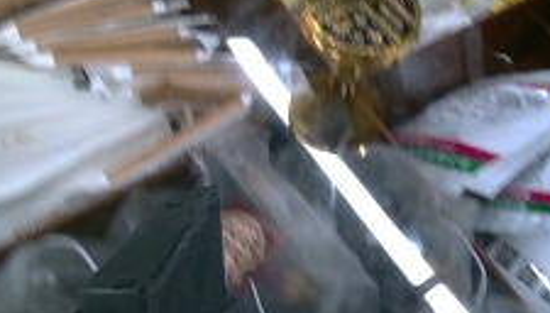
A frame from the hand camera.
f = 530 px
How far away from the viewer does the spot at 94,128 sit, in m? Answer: Around 0.153 m.
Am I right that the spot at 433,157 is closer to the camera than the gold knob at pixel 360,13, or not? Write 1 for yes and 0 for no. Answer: 0
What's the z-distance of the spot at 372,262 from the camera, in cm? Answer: Around 13.5 cm.
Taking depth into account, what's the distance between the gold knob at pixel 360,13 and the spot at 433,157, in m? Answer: Around 0.053 m.
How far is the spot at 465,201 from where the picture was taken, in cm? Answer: Around 14.6 cm.
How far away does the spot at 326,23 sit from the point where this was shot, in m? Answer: Around 0.136 m.
